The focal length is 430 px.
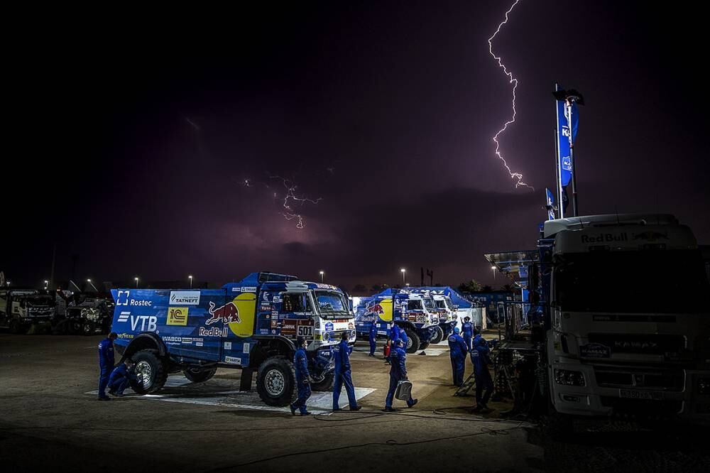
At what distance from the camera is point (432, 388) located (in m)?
11.4

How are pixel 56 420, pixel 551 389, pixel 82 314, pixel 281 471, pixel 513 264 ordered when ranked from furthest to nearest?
pixel 82 314
pixel 513 264
pixel 56 420
pixel 551 389
pixel 281 471

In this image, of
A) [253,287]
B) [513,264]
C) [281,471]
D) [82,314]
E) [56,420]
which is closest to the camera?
[281,471]

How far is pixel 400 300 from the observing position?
21.1 metres

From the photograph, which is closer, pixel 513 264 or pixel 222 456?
pixel 222 456

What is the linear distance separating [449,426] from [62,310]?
103 feet

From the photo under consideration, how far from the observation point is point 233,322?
10070 mm

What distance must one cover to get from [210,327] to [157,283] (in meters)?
62.9

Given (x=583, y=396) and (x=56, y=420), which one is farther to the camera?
(x=56, y=420)

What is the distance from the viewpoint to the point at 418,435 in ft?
22.6

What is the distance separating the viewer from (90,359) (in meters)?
16.9

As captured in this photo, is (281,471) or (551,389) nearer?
(281,471)

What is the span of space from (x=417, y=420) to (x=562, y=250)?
402cm

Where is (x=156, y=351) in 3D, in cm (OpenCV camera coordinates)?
(-492, 284, 1056)

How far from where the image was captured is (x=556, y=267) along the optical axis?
6.89 m

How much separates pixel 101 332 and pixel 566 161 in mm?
30994

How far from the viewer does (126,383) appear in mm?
10023

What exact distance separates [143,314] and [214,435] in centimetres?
539

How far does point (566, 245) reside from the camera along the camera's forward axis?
691 cm

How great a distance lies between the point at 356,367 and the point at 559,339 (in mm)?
9743

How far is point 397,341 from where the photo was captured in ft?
28.6

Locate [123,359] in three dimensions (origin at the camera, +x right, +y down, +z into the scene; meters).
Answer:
(-5.71, 3.02, 10.48)

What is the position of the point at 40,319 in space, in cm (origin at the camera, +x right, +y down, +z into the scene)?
(-2217, 589, 3005)
